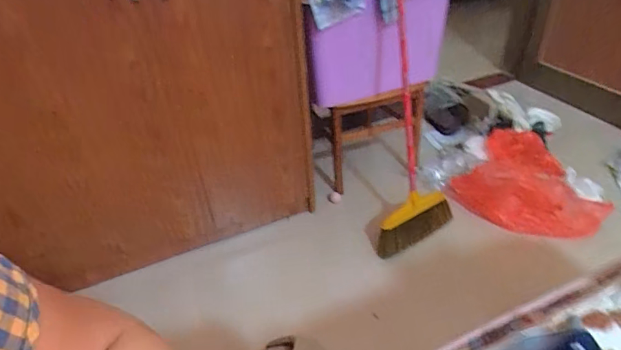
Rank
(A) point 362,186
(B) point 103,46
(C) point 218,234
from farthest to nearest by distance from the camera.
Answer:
(A) point 362,186 → (C) point 218,234 → (B) point 103,46

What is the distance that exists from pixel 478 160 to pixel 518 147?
0.159m

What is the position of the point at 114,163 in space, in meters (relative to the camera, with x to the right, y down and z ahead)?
(-0.593, -0.034, 1.232)

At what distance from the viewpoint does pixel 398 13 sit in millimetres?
1236

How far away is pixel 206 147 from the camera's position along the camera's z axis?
4.268 feet

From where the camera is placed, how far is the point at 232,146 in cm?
133.7

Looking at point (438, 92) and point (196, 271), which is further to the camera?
point (438, 92)

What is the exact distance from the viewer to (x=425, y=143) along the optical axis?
2009mm

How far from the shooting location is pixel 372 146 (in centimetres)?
177.5

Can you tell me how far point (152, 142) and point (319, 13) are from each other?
626 millimetres

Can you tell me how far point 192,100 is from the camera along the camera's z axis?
3.843 feet

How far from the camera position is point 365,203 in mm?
1567

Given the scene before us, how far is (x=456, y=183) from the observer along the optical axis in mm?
1490

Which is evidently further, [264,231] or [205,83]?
[264,231]

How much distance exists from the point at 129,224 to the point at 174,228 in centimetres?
14.4

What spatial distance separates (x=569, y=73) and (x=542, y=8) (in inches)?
14.10

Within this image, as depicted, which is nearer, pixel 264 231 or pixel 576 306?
pixel 576 306

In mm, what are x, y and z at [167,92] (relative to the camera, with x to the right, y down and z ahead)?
(-401, -230, 1142)

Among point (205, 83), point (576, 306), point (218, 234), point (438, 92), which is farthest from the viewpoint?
point (438, 92)

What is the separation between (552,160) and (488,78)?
75.3 cm

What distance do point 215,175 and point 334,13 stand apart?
637 mm

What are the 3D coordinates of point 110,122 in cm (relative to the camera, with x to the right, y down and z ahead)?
(-57.8, -15.0, 117.9)

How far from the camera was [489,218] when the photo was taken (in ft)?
4.625
